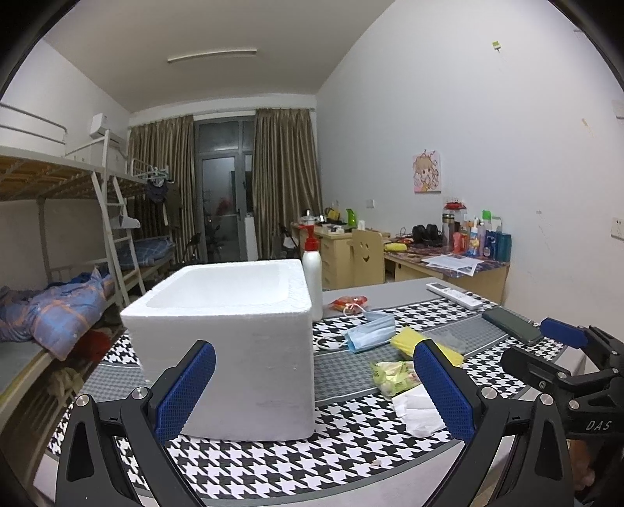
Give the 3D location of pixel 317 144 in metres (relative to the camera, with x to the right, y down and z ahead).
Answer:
(0.056, -2.197, 3.748)

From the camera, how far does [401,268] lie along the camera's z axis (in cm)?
114.3

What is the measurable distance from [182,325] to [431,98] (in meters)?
1.934

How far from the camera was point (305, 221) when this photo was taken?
10.429ft

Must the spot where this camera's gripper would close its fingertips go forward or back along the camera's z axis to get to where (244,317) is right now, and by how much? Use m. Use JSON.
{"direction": "forward", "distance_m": 0.040}

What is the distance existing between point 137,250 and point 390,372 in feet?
11.734

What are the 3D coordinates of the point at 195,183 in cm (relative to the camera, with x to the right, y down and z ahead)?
(-194.8, -144.3, 340.3)

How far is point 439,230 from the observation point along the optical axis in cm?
152.1

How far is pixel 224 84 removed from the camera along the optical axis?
9.002 ft

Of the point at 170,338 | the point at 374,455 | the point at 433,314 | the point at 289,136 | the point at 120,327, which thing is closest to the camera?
the point at 170,338

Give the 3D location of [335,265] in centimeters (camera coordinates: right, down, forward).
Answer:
(18.2, -5.8, 205.8)

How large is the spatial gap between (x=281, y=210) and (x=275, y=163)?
801 millimetres

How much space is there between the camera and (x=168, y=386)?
0.223ft

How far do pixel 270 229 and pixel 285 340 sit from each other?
12.458ft

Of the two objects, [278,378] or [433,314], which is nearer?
[278,378]

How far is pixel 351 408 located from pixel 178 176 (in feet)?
13.395

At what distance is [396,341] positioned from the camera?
0.322 m

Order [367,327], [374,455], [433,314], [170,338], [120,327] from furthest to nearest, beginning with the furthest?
[120,327] → [433,314] → [367,327] → [374,455] → [170,338]

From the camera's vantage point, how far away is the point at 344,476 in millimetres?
167

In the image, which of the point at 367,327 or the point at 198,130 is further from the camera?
the point at 198,130

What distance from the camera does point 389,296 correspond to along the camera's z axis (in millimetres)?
625

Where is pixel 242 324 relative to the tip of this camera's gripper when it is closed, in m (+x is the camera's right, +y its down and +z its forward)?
(-0.053, 0.004, 0.041)

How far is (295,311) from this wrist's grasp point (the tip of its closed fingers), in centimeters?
4.9

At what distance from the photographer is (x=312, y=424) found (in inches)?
8.50

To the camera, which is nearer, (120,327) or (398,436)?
(398,436)

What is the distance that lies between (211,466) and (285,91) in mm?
4578

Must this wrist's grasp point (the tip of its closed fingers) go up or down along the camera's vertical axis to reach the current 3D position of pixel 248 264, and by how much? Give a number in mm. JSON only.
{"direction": "up", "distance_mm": 45}
